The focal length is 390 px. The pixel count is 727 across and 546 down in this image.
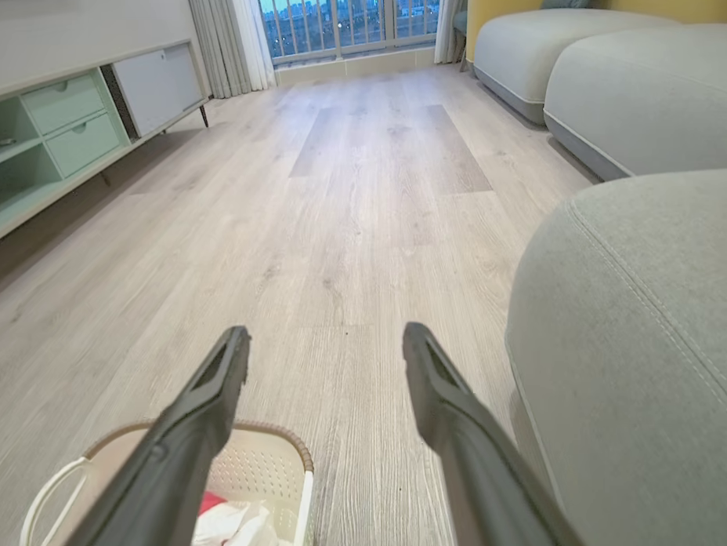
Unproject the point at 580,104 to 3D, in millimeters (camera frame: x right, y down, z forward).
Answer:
(675, -525, 1280)

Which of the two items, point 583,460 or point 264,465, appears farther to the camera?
point 264,465

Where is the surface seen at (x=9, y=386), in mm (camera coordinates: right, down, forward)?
(-790, 254, 776)

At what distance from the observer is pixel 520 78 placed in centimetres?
175.8

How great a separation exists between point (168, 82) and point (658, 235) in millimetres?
2368

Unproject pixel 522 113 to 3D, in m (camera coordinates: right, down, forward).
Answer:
(0.702, -0.711, 1.810)

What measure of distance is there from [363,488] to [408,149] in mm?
1470

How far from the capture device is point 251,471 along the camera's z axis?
507 mm

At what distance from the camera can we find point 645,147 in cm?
96.8

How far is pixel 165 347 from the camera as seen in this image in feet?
2.745

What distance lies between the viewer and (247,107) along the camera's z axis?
9.927 feet

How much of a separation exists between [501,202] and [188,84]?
2.053m

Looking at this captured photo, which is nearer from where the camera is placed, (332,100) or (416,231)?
(416,231)

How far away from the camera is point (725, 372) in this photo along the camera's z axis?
9.92 inches

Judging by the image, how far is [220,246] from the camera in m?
1.199

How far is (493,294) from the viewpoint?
88.5 cm

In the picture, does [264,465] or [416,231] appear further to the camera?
[416,231]

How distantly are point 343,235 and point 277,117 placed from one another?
5.913 feet

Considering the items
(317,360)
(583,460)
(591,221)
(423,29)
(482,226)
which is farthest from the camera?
(423,29)

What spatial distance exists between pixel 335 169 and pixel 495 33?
1.313 m

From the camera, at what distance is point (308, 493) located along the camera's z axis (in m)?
0.397

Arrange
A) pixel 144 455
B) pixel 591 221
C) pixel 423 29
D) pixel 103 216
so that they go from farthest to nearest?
pixel 423 29 > pixel 103 216 > pixel 591 221 > pixel 144 455

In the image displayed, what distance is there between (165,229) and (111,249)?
193 mm
